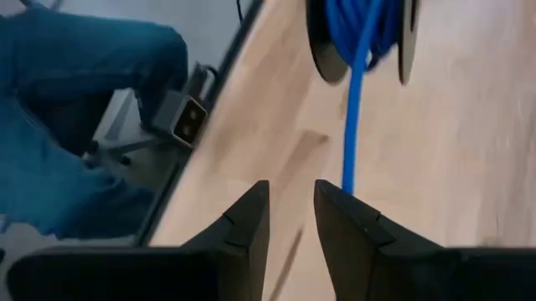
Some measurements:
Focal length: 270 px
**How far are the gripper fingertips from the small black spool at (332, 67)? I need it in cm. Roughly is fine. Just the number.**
6

